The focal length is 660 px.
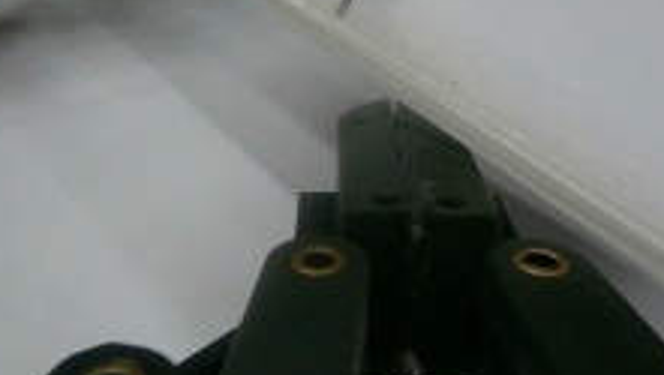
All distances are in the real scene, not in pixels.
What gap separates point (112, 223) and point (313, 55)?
0.460 feet

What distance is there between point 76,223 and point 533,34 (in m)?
0.255

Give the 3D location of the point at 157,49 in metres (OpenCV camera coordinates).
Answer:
(-0.097, -0.077, 0.358)

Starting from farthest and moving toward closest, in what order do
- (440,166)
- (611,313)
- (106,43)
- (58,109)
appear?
1. (106,43)
2. (58,109)
3. (440,166)
4. (611,313)

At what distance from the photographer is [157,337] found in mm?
242

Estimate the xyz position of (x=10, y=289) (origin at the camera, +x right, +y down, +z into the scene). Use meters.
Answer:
(-0.125, 0.039, 0.256)

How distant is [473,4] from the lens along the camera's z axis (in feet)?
1.245

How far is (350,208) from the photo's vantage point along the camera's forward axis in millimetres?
79

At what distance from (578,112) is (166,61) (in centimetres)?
21.5

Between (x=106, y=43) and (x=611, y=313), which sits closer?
(x=611, y=313)

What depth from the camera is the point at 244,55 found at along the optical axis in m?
0.352

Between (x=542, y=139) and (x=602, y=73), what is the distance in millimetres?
64

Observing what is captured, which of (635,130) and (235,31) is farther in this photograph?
(235,31)

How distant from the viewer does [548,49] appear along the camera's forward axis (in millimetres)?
349

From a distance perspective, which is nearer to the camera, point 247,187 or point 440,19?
point 247,187

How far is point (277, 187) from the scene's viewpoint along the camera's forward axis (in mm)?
289

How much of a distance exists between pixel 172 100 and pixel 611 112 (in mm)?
217

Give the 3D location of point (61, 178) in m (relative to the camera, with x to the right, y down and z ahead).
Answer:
(-0.122, -0.004, 0.295)

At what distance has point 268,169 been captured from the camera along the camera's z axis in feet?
0.968

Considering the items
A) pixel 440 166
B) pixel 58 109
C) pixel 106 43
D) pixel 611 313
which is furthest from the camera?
pixel 106 43

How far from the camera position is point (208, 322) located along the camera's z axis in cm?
24.5

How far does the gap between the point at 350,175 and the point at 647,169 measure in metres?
0.244

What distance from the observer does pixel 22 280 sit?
0.850ft
